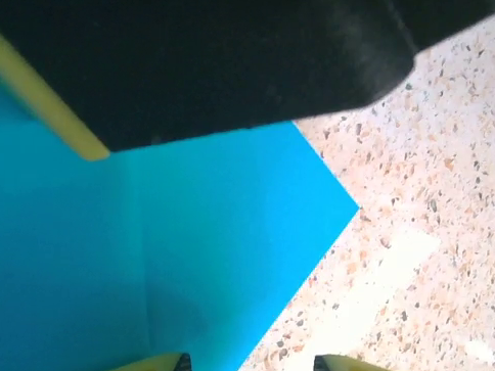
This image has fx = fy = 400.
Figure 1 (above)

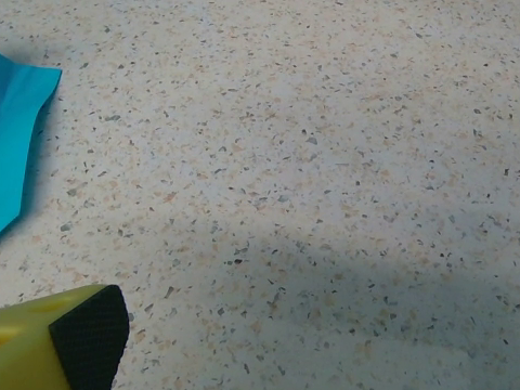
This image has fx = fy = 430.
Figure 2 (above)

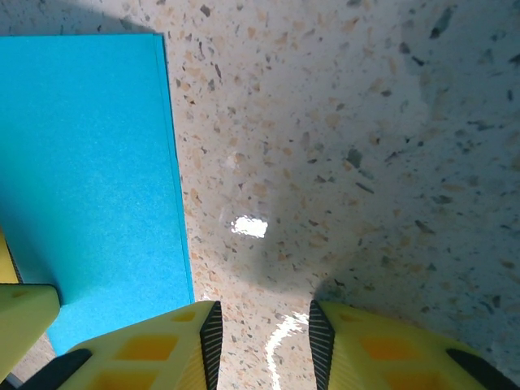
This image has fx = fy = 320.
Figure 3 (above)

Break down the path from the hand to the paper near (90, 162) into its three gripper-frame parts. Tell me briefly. Move 6.1 cm left, 3.5 cm up and 3.5 cm forward.
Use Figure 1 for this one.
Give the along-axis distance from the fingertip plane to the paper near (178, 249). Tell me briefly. 1.7 cm more.
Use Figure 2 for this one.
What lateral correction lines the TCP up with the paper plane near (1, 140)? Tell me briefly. Just about 15.3 cm left.
